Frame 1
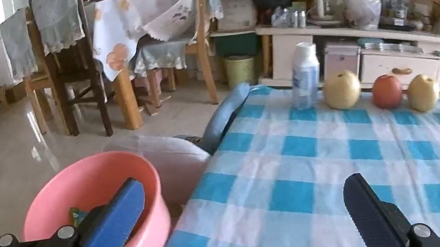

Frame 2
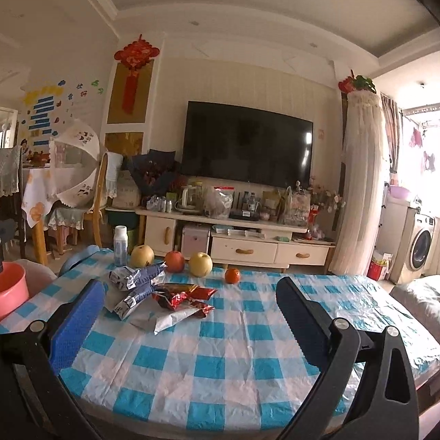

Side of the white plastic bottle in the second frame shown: left.
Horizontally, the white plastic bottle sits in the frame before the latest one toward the right.
